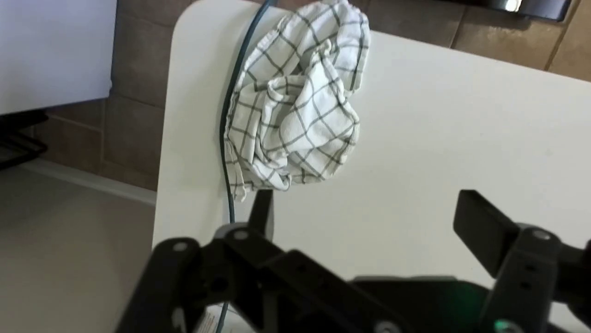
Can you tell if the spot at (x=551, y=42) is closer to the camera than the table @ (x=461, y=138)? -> no
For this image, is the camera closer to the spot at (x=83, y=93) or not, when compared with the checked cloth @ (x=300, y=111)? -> no
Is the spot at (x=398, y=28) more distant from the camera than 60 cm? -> yes
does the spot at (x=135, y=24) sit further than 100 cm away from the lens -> yes
